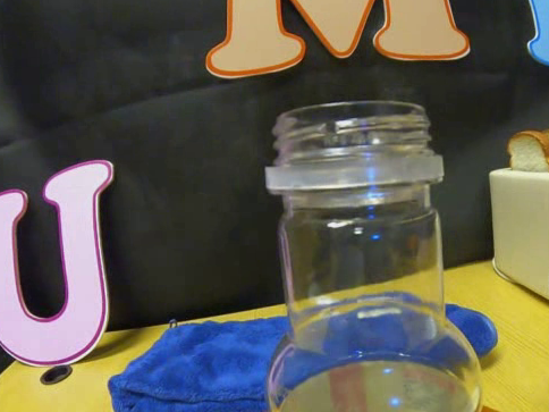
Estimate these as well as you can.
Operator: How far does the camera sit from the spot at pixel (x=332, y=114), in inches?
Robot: about 3.2 inches
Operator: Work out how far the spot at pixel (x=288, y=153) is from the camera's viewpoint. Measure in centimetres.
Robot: about 8.7 centimetres
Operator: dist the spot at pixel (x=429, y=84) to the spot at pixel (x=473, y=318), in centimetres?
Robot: about 37.6 centimetres
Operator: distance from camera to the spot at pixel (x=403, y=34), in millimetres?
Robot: about 448 millimetres
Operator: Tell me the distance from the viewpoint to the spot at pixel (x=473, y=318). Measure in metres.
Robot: about 0.239 metres
